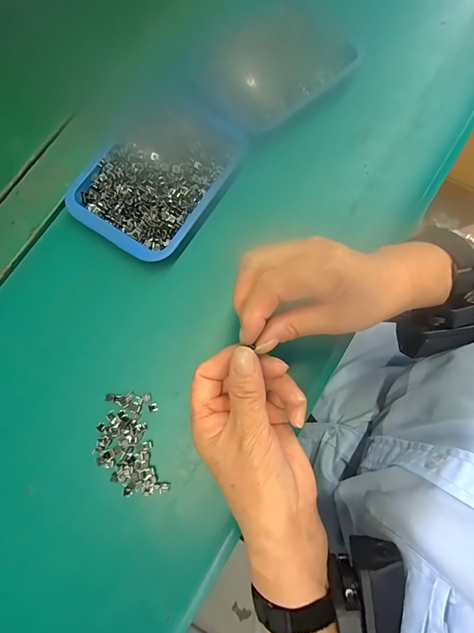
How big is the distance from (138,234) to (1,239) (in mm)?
137

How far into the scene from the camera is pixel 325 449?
0.375m

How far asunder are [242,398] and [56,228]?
0.828ft

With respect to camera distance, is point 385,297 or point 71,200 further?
point 71,200

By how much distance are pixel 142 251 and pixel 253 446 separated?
7.61 inches

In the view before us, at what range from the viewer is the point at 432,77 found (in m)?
0.361

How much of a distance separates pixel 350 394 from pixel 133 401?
25.3 cm

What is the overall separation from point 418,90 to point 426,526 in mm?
408

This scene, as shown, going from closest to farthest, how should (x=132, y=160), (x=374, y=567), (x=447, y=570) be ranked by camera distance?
1. (x=447, y=570)
2. (x=374, y=567)
3. (x=132, y=160)

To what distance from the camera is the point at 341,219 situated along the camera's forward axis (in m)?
0.329

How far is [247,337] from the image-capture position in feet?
0.691

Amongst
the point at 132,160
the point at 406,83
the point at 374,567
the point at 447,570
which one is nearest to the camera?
the point at 447,570

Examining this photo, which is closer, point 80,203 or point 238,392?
point 238,392

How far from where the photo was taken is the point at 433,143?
1.140ft

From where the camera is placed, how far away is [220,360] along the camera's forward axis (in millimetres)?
229

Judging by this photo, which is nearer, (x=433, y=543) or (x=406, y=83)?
(x=433, y=543)

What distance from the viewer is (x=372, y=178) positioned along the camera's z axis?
0.336 m

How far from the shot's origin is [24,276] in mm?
325

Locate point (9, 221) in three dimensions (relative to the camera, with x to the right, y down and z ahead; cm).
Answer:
(-21.9, -9.1, 32.4)

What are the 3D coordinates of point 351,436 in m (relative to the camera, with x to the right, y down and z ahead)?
(0.121, 0.128, 0.358)

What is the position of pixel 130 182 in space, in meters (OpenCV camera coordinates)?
(-0.096, -0.121, 0.305)

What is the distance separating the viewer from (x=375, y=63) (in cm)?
37.3

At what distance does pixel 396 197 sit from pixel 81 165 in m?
0.318
